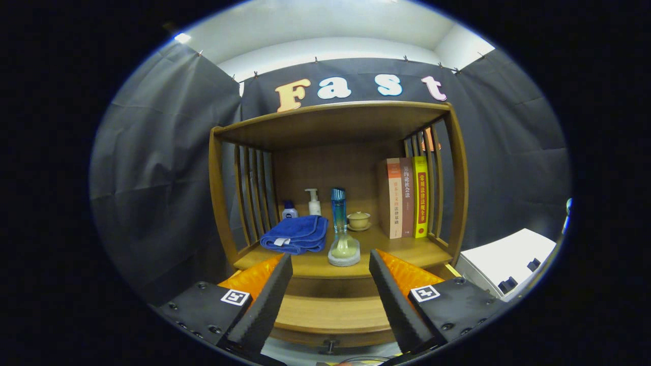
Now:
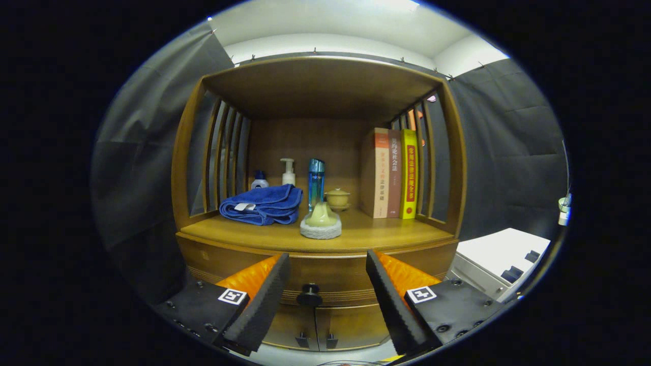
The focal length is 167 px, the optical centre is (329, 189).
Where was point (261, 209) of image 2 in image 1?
[295, 243]
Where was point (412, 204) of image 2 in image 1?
[423, 225]
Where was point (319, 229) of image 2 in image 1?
[342, 260]
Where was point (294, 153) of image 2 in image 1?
[315, 180]
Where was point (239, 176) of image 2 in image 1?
[270, 207]
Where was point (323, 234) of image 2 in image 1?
[346, 263]
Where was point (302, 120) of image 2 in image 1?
[319, 148]
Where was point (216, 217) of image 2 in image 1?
[258, 248]
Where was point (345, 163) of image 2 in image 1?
[363, 186]
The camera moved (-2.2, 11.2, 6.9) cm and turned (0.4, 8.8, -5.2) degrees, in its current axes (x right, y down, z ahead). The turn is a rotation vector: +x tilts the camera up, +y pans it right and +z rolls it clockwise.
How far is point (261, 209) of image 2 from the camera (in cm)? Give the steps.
Same point in image 1: (295, 243)
Lens distortion: too large to triangulate
Estimated depth ≈ 35.1 cm
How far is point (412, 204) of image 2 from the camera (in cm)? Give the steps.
Same point in image 1: (423, 225)
Lens distortion: too large to triangulate
Estimated depth ≈ 43.1 cm
